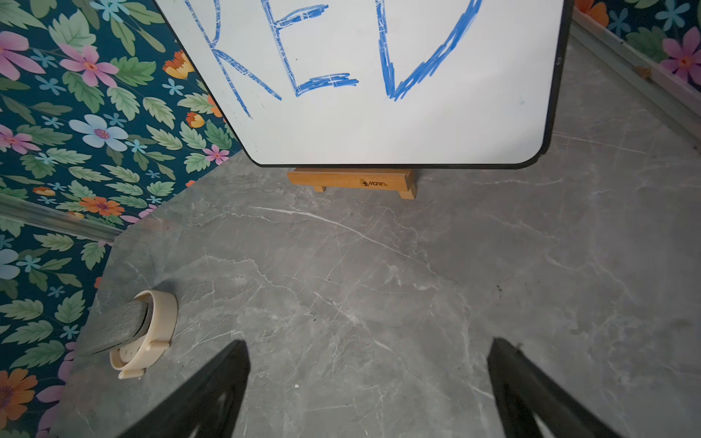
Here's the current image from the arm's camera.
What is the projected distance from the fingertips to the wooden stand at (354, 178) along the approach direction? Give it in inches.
9.2 inches
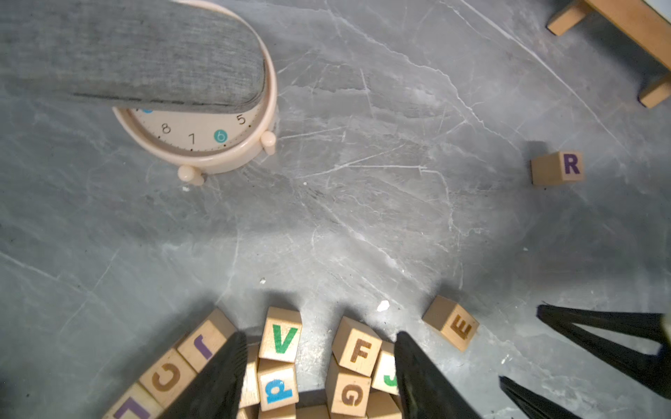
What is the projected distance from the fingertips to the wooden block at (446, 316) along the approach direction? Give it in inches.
3.6 inches
